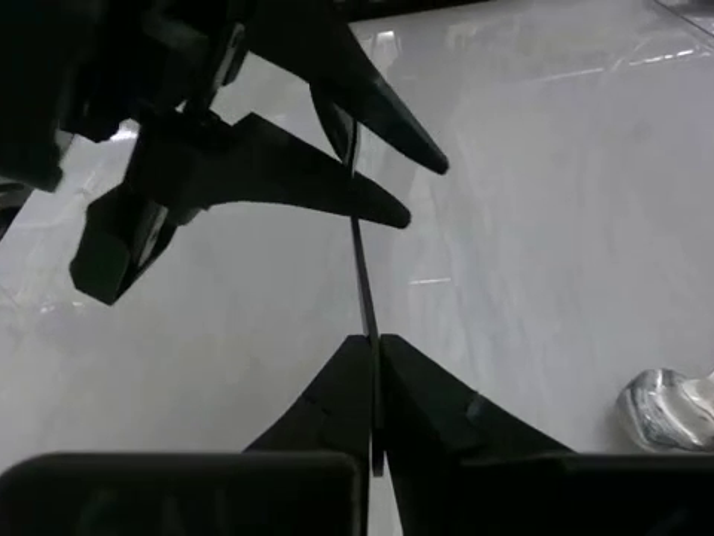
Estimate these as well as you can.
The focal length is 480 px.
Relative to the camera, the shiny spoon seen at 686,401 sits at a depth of 20.1 cm.
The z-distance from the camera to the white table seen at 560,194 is 29.9 cm.
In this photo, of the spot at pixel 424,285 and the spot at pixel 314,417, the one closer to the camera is the spot at pixel 314,417.
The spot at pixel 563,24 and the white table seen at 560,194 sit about 24.1 cm from each other.
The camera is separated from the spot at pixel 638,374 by 20.9 cm.
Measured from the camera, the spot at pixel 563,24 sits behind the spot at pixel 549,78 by 5.9 cm.
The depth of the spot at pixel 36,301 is 28.8 cm.
